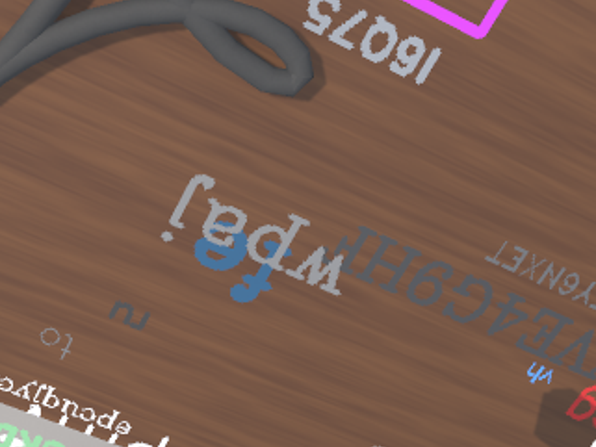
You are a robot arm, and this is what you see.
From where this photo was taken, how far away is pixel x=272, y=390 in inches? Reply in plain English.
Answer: The camera is 11.1 inches from pixel x=272, y=390.
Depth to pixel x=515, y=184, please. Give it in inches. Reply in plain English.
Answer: Depth: 10.5 inches.
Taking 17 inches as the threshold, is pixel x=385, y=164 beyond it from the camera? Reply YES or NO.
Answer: NO.
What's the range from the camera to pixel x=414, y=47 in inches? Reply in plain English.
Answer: About 9.7 inches from the camera.
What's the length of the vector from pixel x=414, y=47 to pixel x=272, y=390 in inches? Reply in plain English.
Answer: 4.2 inches
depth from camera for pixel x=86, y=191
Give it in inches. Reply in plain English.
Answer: Approximately 9.8 inches.
